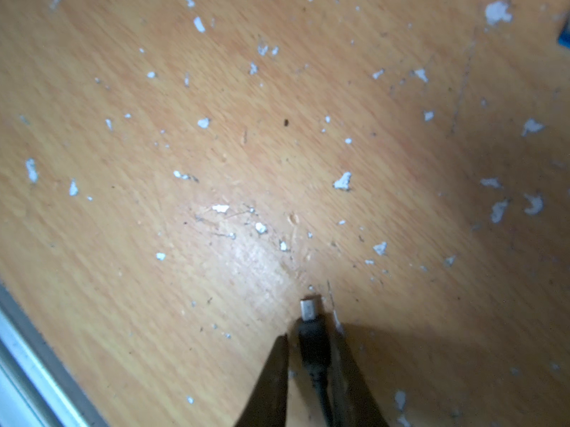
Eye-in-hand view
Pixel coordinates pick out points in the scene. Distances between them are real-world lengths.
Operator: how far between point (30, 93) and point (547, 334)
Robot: Roughly 0.244 m.
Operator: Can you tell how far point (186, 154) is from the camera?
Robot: The camera is 0.109 m from point (186, 154).
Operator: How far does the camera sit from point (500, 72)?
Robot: Roughly 0.081 m from the viewpoint.
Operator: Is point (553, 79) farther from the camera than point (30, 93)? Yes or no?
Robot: no
